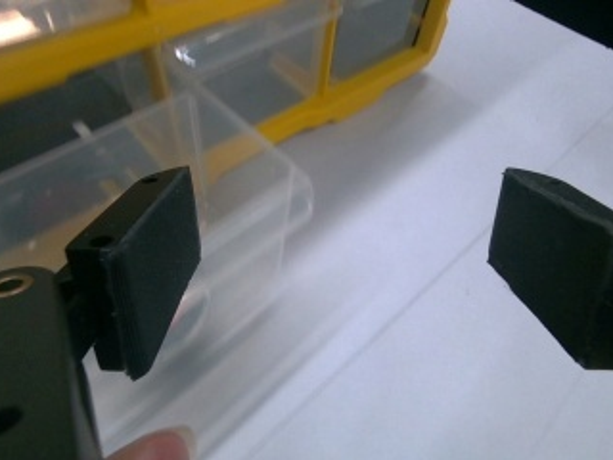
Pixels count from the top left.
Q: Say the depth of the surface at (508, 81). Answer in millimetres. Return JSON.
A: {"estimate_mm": 396}
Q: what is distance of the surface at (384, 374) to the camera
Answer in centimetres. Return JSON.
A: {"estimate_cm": 21.7}
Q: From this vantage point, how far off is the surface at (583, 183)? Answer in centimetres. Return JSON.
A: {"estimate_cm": 32.0}
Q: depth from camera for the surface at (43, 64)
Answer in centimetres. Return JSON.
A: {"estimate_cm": 16.2}
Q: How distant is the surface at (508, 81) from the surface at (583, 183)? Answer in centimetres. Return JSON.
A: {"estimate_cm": 13.3}
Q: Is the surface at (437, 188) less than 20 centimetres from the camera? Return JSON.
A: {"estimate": false}
